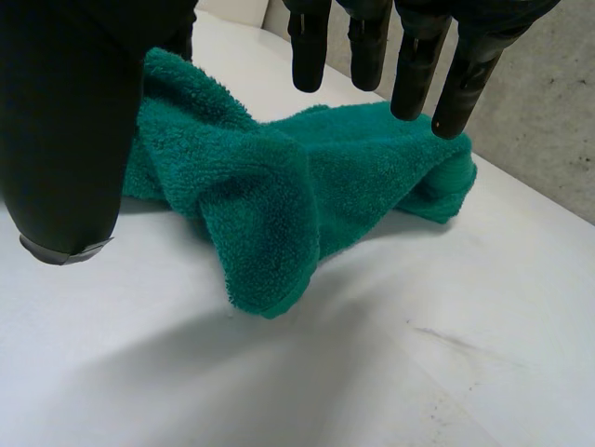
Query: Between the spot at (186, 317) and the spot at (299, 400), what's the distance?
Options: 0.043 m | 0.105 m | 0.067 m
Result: 0.067 m
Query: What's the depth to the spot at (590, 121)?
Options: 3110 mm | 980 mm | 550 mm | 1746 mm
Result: 550 mm
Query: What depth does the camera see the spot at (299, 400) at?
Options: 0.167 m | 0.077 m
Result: 0.167 m
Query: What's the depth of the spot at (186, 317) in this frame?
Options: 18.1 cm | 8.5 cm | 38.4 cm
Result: 18.1 cm
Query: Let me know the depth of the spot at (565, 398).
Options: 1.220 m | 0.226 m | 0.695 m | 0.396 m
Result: 0.226 m
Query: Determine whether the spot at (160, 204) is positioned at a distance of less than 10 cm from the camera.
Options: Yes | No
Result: No
